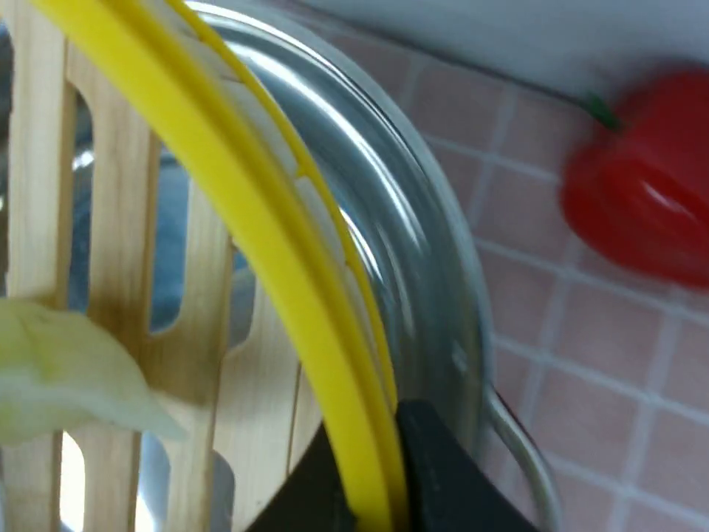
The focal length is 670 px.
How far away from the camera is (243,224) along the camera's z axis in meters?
0.07

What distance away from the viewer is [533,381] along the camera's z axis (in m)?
0.30

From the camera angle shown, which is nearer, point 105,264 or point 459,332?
point 105,264

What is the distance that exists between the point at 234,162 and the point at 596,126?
0.892ft

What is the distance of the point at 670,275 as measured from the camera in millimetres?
275

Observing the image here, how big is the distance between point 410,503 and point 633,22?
0.24m

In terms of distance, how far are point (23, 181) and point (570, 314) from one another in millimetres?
243

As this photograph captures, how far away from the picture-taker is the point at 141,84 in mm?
70

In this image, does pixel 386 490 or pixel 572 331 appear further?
pixel 572 331

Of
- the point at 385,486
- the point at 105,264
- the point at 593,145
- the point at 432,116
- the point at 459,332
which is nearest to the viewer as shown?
the point at 385,486

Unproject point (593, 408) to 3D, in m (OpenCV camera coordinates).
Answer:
(0.105, 0.062, 0.294)

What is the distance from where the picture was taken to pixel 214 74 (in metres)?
0.07

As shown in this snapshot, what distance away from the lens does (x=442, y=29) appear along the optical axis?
32.4 cm

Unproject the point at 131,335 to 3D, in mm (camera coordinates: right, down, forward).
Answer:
(-41, 13, 124)

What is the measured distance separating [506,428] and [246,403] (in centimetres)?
19.8

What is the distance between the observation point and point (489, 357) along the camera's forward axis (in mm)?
238

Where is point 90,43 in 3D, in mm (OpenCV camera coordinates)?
(-27, -23, 70)

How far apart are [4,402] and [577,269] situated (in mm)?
253

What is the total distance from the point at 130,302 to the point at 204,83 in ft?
0.20

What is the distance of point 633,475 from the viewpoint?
0.941 feet

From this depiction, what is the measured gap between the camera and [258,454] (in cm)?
12.4

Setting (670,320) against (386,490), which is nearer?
(386,490)

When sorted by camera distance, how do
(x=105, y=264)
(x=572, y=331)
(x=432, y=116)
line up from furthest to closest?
(x=432, y=116) → (x=572, y=331) → (x=105, y=264)
